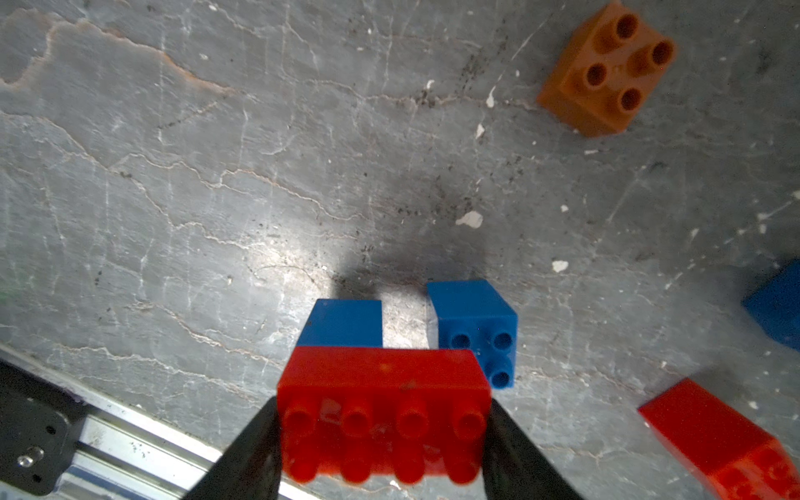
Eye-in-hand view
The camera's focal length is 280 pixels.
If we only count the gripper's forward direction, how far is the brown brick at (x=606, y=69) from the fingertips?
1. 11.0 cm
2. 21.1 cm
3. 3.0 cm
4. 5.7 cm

4. 5.7 cm

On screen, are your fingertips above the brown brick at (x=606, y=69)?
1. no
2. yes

1. no

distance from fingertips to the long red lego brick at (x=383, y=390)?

2.0 cm.

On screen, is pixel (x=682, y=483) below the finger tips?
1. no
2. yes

2. yes

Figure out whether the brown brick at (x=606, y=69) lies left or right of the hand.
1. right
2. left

1. right

